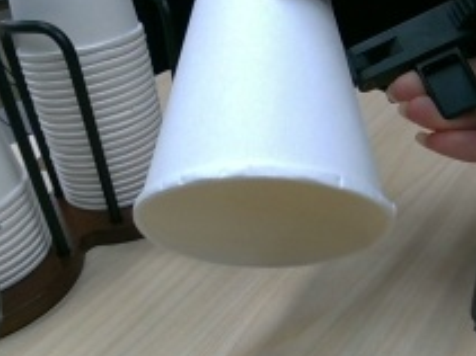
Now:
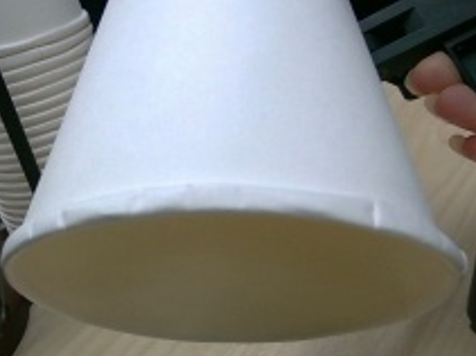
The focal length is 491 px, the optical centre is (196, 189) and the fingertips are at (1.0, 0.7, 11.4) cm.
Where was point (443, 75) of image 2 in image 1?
[412, 88]
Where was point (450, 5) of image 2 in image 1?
[422, 36]
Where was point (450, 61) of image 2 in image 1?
[418, 78]
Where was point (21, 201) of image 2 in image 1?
[83, 170]
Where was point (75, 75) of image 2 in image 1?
[132, 73]
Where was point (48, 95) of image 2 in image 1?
[110, 87]
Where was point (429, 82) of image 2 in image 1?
[403, 93]
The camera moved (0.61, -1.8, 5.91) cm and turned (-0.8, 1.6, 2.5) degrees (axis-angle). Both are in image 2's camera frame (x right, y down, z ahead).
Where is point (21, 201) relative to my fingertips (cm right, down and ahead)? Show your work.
Same point in image 1: (83, 170)
Lens distortion: small
Without the rotation = (83, 170) rotated by (0.8, -1.6, -2.5) degrees = (68, 168)
Disparity in x = 68 − 21 = 47 px
Pixels from centre = 68 − 196 = -128 px
Depth = (focal length × move right − pixels from centre × move ahead) ÷ disparity = (491 × 0.61 − (-128) × 5.91) ÷ 47 = (299.51 − (-756.48)) ÷ 47 = 1055.99 ÷ 47 = 22.5 cm
Right of the camera = (x − centre x) × depth ÷ focal length = (21 − 196) × 22.5 ÷ 491 = -8.0 cm
Down from the camera = (y − centre y) × depth ÷ focal length = (201 − 189) × 22.5 ÷ 491 = 0.5 cm
From the fingertips = (right, down, depth) − fingertips = (-8.0, 0.5, 22.5) − (1.0, 0.7, 11.4) = (-9.0, -0.2, 11.1) cm
Would the fingertips close on that exact spot? no
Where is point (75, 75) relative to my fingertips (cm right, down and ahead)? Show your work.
Same point in image 1: (132, 73)
Lens distortion: small
Without the rotation = (132, 73) rotated by (0.8, -1.6, -2.5) degrees = (113, 68)
Disparity in x = 113 − 75 = 38 px
Pixels from centre = 113 − 196 = -83 px
Depth = (focal length × move right − pixels from centre × move ahead) ÷ disparity = (491 × 0.61 − (-83) × 5.91) ÷ 38 = (299.51 − (-490.53)) ÷ 38 = 790.04 ÷ 38 = 20.8 cm
Right of the camera = (x − centre x) × depth ÷ focal length = (75 − 196) × 20.8 ÷ 491 = -5.1 cm
Down from the camera = (y − centre y) × depth ÷ focal length = (75 − 189) × 20.8 ÷ 491 = -4.8 cm
From the fingertips = (right, down, depth) − fingertips = (-5.1, -4.8, 20.8) − (1.0, 0.7, 11.4) = (-6.1, -5.5, 9.4) cm
Would the fingertips close on that exact spot? no
